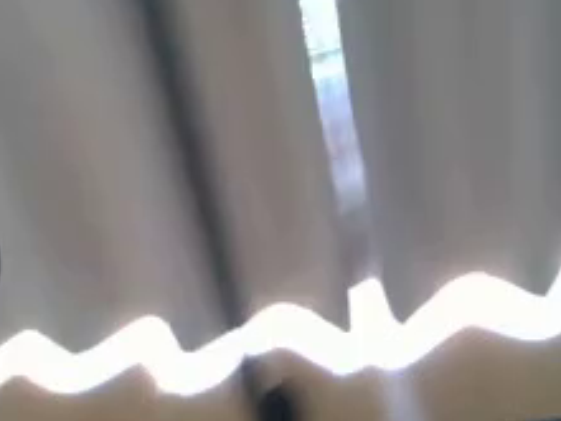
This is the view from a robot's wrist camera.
**From where this photo was taken, how far away is the point at x=272, y=285 (centimetres)? Leave out the unit.**
109.4

**Looking at this photo, what's the depth of the point at x=59, y=153 (centimetres)? Leave out the unit.**
95.6

**Guess how far the point at x=496, y=176 is from the lens. Give it in centimetres. Leave out the unit.**
97.9

**From where this photo was taken, how far away is the point at x=448, y=87 (centimetres)? Leave out the unit.**
92.1

**distance the point at x=272, y=285 and the point at x=455, y=123
Give it in centimetres. Leave out the unit.**
31.9

**Quick one: depth of the point at x=384, y=346 (centimetres)? Leave out the unit.**
108.3

**Next, the distance between the point at x=59, y=153 and the point at x=448, y=87. Give it in centimetres. Leave out the unit.**
44.2

**From the camera, how far is the point at x=351, y=369 (centimetres)? Leave out the unit.**
106.9

